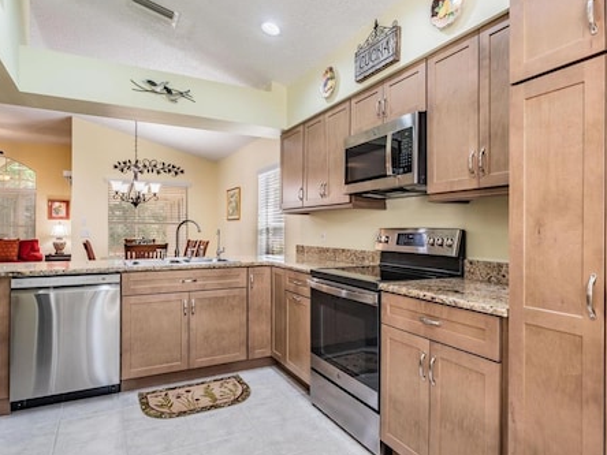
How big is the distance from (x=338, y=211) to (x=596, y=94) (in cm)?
260

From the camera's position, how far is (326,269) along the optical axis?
9.24ft

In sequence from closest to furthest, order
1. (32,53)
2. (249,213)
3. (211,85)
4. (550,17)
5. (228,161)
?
(550,17), (32,53), (211,85), (249,213), (228,161)

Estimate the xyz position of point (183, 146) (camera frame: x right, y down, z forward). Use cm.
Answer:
(-228, -155, 811)

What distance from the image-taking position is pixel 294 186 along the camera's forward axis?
392 centimetres

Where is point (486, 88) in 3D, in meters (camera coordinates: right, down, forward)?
(0.91, -0.69, 2.01)

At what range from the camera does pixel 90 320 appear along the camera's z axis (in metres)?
3.18

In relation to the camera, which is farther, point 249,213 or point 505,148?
point 249,213

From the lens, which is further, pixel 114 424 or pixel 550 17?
pixel 114 424

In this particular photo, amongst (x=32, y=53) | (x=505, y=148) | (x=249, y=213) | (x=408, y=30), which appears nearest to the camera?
(x=505, y=148)

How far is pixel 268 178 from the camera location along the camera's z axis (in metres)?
5.96

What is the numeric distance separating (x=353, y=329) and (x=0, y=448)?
2.13 meters

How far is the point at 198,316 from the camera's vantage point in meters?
3.54

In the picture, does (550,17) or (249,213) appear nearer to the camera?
(550,17)

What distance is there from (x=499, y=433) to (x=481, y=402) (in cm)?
12

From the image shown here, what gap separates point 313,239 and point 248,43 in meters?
1.91

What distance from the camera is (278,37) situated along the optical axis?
135 inches

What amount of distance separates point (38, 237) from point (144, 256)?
17.2 ft

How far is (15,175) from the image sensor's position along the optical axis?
923 centimetres

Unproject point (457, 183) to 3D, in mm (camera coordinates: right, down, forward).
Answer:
(822, -232, 2156)

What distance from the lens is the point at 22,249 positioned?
323 inches

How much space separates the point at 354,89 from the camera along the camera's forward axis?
3.10m

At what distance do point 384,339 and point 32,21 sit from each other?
174 inches
